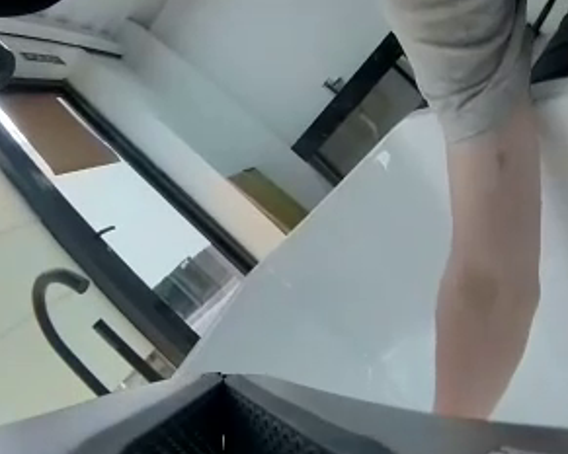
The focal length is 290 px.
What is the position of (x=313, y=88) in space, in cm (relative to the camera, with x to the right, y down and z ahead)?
(26.2, -108.0, 223.1)

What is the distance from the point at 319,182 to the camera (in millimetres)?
2301

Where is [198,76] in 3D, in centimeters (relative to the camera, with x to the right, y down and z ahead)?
(-67.2, -127.4, 222.4)

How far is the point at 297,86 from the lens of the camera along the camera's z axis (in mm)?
2244

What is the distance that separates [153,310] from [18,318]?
1.772 ft

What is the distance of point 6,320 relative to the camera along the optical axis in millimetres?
673

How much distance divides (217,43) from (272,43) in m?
0.485

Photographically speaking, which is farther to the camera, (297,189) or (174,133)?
(297,189)

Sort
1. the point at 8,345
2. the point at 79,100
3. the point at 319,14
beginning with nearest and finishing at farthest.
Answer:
1. the point at 8,345
2. the point at 79,100
3. the point at 319,14

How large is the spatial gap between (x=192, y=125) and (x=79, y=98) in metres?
0.946

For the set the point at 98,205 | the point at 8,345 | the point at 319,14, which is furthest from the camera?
the point at 319,14

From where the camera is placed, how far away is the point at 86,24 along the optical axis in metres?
1.797

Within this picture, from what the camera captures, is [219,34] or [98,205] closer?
[98,205]

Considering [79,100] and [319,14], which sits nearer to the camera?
[79,100]

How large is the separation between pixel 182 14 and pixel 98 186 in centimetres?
190.5

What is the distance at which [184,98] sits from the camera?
7.483 feet

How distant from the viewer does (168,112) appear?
2.041m

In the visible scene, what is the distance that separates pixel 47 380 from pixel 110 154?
1.496 metres

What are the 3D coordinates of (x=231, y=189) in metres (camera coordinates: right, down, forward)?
(-0.326, -0.235, 1.825)

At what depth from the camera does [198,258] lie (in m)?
1.641

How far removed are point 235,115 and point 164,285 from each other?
153.4cm

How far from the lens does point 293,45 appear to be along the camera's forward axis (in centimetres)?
216.3

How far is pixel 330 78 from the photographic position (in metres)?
2.190
